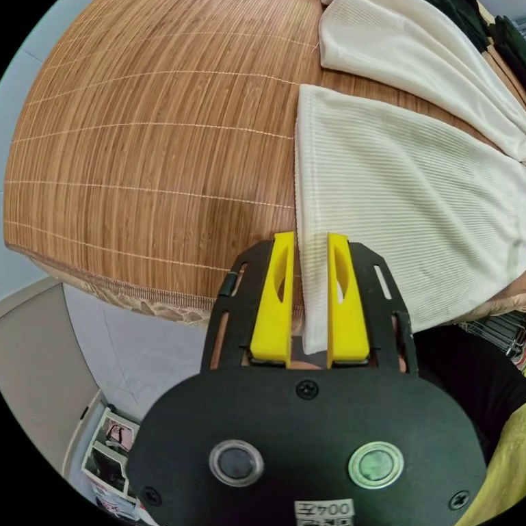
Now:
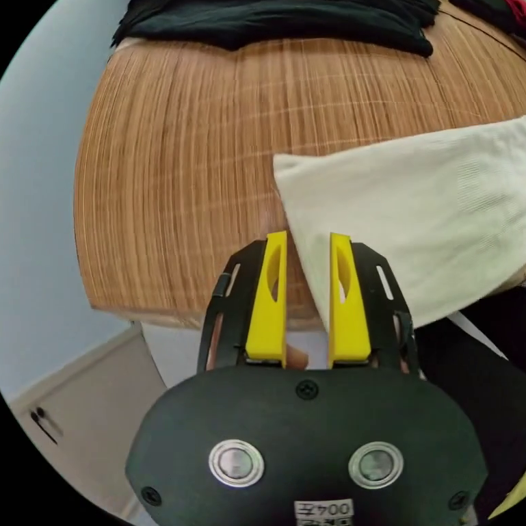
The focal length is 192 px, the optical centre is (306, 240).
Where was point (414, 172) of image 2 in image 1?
[439, 174]
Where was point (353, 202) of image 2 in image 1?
[376, 181]
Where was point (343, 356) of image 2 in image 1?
on the gripper
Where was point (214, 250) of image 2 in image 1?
[160, 190]
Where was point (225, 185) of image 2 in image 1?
[209, 101]
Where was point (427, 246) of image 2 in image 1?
[431, 257]
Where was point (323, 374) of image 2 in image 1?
on the gripper
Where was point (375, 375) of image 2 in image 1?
on the gripper
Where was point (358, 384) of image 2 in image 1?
on the gripper
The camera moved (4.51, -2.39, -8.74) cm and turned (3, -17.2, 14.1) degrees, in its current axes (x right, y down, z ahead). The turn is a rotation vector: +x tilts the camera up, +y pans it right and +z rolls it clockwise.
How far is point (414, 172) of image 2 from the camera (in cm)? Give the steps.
In image 1: (439, 174)
Lens distortion: too large to triangulate
Depth by eye ≈ 24.1 cm
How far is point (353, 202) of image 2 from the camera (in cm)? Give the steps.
In image 1: (376, 181)
Lens distortion: small
Without the rotation = (376, 181) rotated by (-3, 17.2, -14.1) degrees = (430, 158)
Parallax in x = 430 - 353 = 77 px
Pixels from centre = 430 - 306 = 124 px
Depth = (focal length * move right - pixels from centre * move ahead) / parallax = (192 * 4.51 - 124 * (-8.74)) / 77 = (865.92 - (-1083.76)) / 77 = 1949.68 / 77 = 25.3 cm
